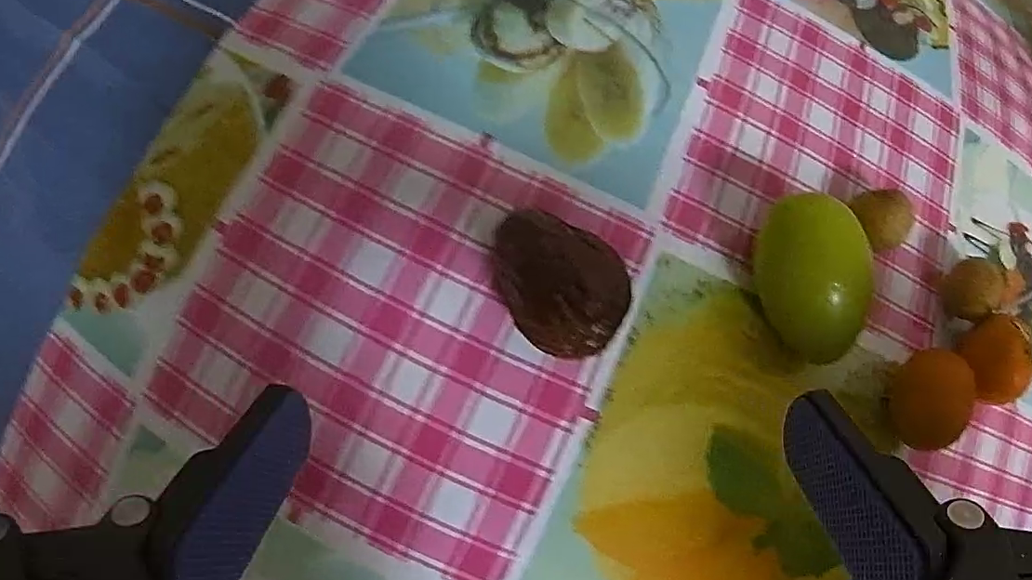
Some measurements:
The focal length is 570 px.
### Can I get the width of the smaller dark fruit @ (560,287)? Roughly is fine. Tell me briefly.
4 cm, roughly.

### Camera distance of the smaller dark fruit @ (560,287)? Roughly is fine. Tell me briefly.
Roughly 14 cm from the viewpoint.

